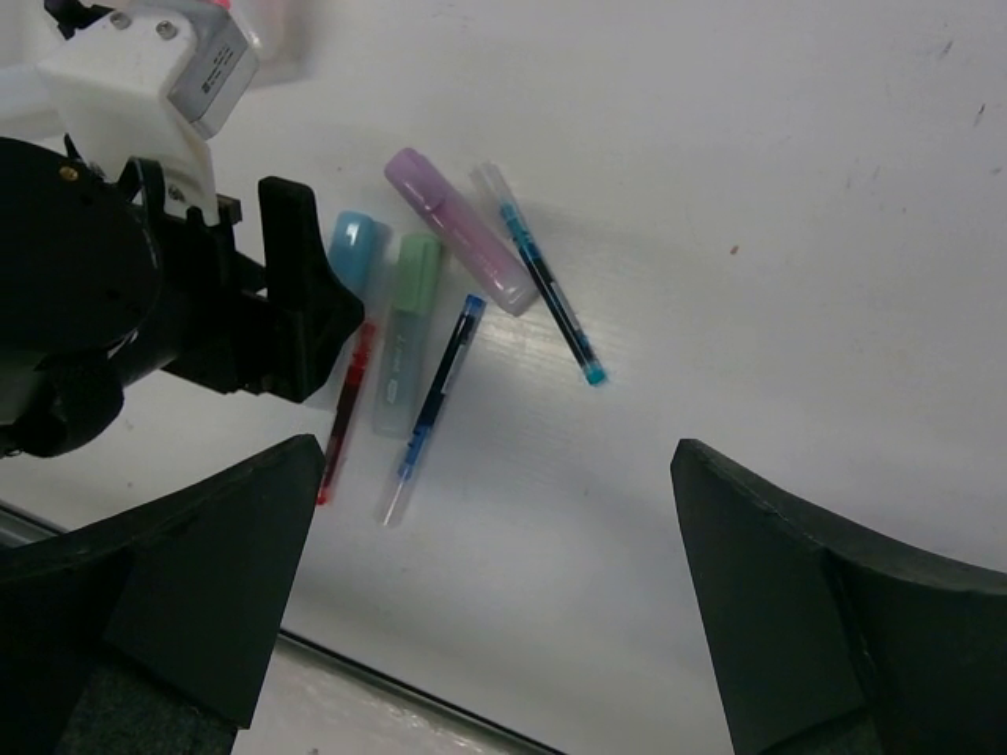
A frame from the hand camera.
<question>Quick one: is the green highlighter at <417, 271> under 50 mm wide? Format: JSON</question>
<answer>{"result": true}</answer>
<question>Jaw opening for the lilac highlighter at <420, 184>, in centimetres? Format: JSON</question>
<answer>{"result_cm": 2.4}</answer>
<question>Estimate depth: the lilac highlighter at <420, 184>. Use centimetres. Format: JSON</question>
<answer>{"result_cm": 34.8}</answer>
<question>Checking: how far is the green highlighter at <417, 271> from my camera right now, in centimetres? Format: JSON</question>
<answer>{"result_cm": 35.1}</answer>
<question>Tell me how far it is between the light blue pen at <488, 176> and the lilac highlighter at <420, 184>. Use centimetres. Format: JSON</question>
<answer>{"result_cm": 3.9}</answer>
